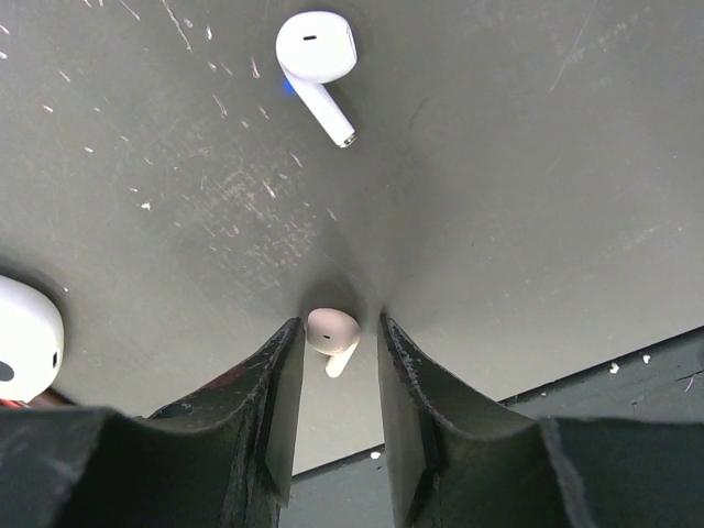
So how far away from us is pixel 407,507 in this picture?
8.0 centimeters

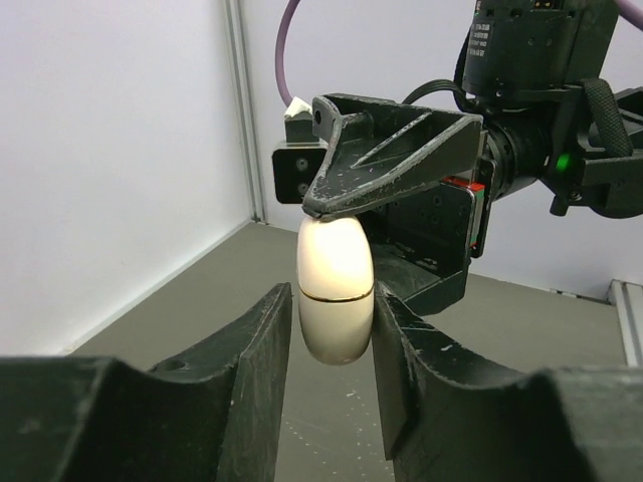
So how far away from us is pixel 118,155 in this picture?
60.8 centimeters

